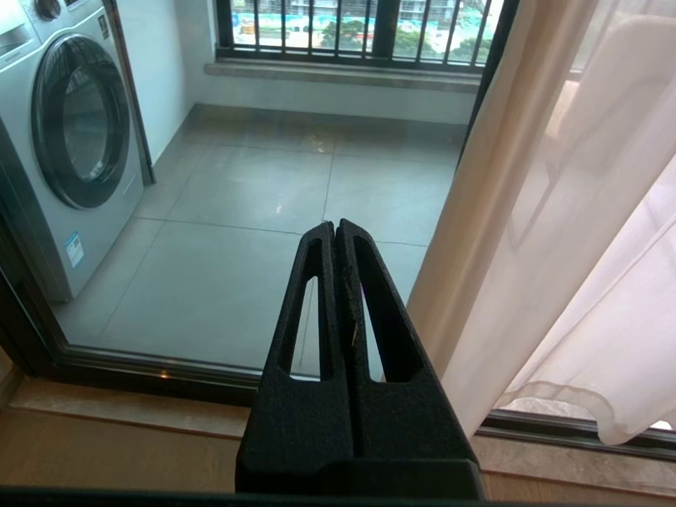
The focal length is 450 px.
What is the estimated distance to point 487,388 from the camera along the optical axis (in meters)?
0.746

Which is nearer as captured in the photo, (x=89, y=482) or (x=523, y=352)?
(x=523, y=352)

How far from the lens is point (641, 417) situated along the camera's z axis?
959 mm

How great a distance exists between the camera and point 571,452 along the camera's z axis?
3.785ft

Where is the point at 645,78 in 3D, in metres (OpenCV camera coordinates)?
(0.287, -0.164, 0.451)

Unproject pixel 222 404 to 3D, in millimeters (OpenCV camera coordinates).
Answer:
(-303, 394, 1154)

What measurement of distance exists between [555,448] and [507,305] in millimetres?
722

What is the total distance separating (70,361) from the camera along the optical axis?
43.78 inches

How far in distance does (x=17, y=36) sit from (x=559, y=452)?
5.103ft

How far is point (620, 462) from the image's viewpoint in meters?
1.148

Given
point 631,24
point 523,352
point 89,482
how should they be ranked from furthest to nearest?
point 89,482, point 523,352, point 631,24

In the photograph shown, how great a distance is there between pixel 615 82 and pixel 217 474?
3.390 ft

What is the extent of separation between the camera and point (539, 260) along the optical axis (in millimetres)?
583

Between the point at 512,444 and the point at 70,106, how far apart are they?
1.388 m

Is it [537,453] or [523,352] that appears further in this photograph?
[537,453]

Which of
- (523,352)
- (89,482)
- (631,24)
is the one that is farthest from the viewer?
(89,482)

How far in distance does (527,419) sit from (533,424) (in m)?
0.021

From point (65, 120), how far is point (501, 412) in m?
1.292

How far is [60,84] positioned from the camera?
1.039 meters

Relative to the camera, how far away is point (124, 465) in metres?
1.009

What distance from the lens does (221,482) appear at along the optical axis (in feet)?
3.281

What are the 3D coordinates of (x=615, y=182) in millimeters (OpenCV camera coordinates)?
(284, -73, 493)

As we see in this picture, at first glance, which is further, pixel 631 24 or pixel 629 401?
pixel 629 401
